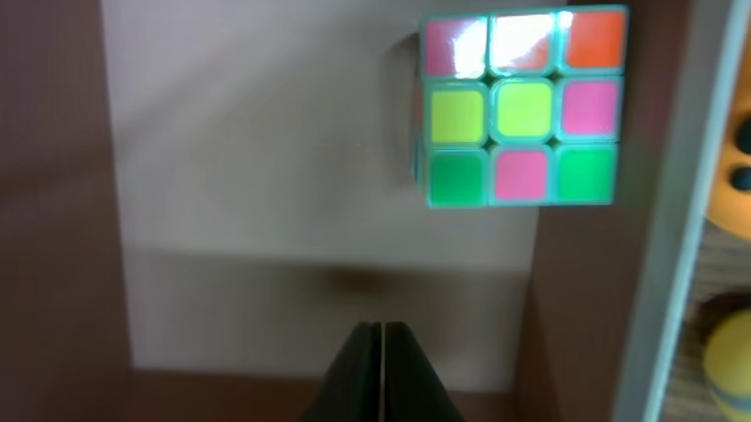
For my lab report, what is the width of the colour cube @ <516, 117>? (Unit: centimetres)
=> 5.8 centimetres
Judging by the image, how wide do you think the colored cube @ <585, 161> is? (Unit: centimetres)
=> 1.8 centimetres
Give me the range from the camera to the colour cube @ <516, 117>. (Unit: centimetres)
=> 12.5 centimetres
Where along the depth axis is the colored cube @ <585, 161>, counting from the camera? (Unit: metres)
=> 0.129 metres
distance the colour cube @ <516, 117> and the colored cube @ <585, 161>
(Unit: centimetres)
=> 2.5 centimetres
